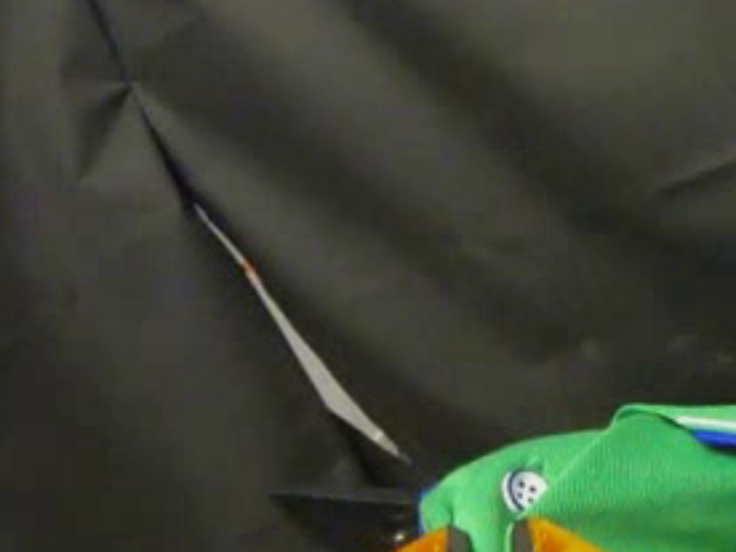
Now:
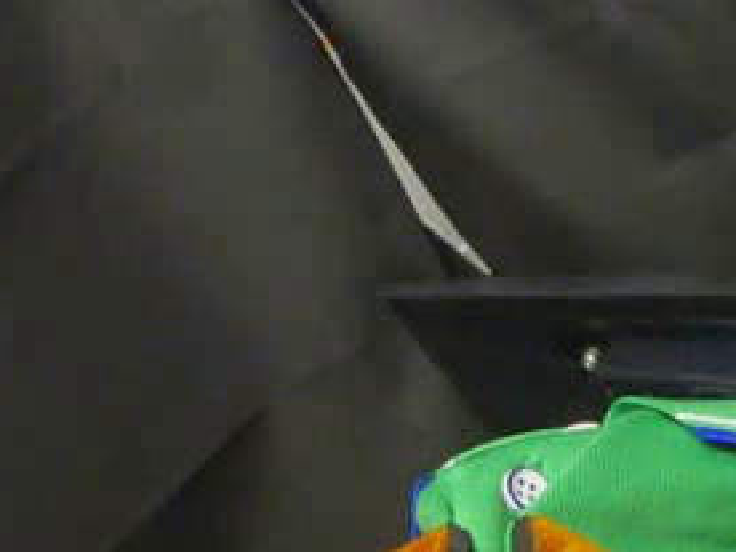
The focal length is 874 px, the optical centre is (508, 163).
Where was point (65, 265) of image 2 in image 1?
[35, 446]
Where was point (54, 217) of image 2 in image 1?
[25, 408]
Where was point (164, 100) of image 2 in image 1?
[112, 314]
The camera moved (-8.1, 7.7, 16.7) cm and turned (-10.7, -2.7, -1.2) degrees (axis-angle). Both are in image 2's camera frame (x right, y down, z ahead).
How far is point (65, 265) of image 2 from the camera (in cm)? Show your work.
Same point in image 1: (35, 446)
Lens distortion: too large to triangulate
Estimated depth: about 68.6 cm
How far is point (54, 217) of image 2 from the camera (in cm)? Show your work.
Same point in image 1: (25, 408)
Lens distortion: too large to triangulate
Estimated depth: about 68.3 cm
